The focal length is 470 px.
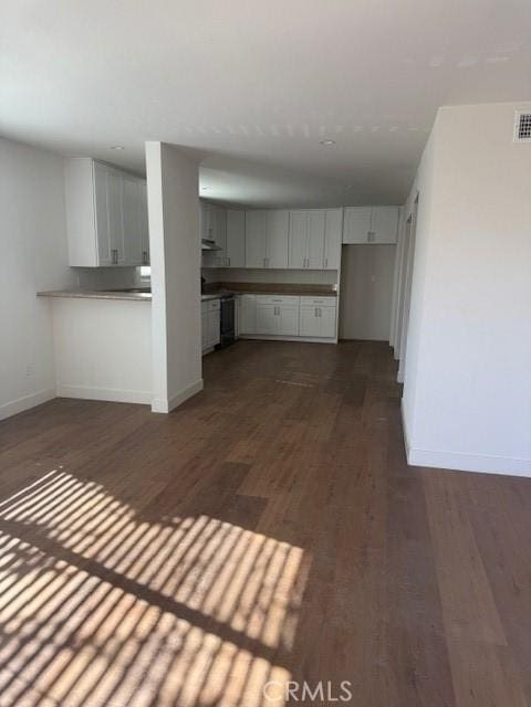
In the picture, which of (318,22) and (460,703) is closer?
(460,703)

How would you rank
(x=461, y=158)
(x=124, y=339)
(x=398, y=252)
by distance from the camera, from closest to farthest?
1. (x=461, y=158)
2. (x=124, y=339)
3. (x=398, y=252)

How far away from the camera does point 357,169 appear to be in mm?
5055

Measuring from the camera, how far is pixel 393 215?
26.6ft

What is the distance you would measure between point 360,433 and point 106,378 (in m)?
2.64

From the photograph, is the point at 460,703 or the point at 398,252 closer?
the point at 460,703

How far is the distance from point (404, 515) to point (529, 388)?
1287 millimetres

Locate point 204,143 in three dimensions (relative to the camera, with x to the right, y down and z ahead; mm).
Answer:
(-525, -1802, 4016)

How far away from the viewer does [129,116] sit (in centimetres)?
336

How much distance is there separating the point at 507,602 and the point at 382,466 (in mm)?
1395

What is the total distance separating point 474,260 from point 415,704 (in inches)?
100

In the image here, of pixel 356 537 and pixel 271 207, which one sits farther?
pixel 271 207

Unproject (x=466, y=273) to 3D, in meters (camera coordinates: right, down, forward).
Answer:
(1.35, -0.54, 3.16)

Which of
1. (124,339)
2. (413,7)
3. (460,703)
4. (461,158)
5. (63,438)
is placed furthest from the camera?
(124,339)

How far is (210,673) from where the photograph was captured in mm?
1679

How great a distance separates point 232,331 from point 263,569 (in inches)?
253

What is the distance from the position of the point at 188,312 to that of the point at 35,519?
2663mm

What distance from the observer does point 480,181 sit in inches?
120

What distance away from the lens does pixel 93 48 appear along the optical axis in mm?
2314

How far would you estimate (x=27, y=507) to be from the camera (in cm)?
278

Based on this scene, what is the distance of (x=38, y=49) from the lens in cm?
235

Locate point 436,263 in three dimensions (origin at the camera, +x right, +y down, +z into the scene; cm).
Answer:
(117, -62, 320)

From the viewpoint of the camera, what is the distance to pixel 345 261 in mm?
8875
